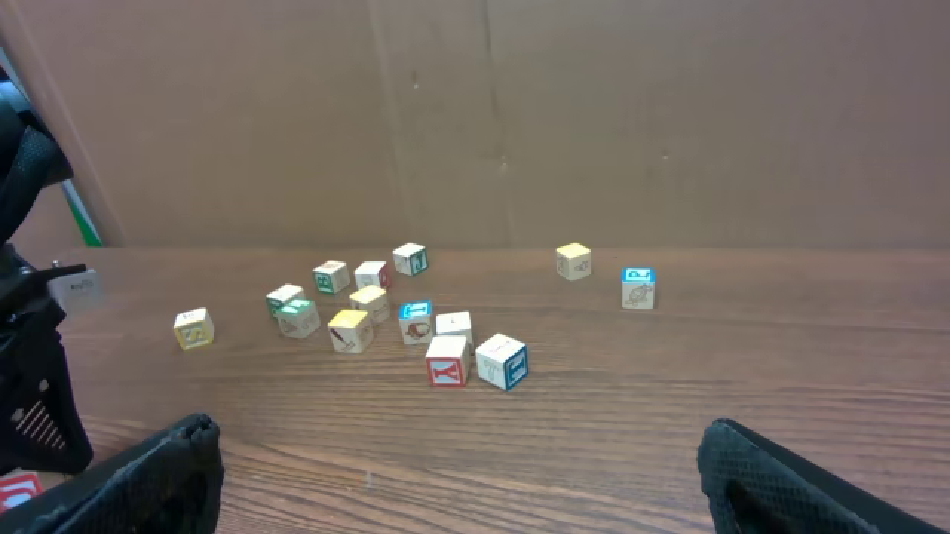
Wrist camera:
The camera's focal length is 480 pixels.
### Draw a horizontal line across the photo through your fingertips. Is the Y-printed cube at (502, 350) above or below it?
The Y-printed cube at (502, 350) appears above the fingertips in the photo.

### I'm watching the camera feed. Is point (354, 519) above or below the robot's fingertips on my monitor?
In the shot, point (354, 519) is below the robot's fingertips.

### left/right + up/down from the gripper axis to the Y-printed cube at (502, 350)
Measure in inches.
The gripper should go 0.9 inches to the right and 6.0 inches down.

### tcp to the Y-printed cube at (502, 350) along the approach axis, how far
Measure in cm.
Around 25.2 centimeters forward.

